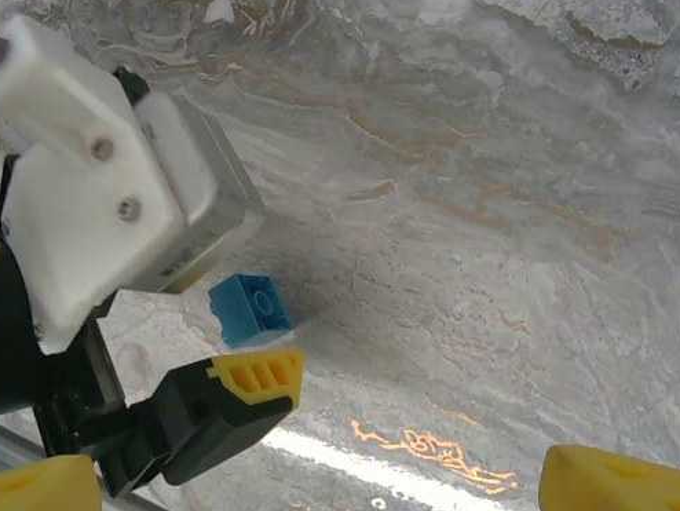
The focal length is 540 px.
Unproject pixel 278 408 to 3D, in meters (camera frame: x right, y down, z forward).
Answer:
(-0.022, 0.055, 0.190)

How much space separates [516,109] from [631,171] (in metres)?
0.053

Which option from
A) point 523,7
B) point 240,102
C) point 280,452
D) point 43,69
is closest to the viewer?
point 43,69

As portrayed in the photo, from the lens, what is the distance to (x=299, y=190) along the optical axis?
0.282 meters

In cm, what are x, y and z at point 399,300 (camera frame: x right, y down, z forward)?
(2.8, 2.2, 25.6)

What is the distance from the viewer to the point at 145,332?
0.318m

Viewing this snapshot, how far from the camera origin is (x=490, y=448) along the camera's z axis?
0.234 m

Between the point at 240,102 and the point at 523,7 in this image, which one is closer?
the point at 523,7

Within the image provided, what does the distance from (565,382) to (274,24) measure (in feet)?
0.764

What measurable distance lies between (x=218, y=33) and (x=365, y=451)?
0.245 meters

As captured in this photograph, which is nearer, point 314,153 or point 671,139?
point 671,139

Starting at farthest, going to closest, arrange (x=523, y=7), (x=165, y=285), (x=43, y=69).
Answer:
(x=523, y=7) > (x=165, y=285) > (x=43, y=69)

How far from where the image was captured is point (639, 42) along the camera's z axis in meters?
0.224

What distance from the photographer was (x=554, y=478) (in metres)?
0.090

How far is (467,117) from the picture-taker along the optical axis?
0.250m

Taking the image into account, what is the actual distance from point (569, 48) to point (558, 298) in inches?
4.17

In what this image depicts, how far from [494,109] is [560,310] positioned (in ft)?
0.305

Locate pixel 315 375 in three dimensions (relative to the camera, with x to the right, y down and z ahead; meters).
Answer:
(-0.012, 0.061, 0.270)

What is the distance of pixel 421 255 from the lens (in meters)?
0.253

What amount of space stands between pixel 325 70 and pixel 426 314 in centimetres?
13.6

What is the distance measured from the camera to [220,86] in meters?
0.308

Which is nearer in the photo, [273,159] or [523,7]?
[523,7]

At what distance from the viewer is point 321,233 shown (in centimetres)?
27.5
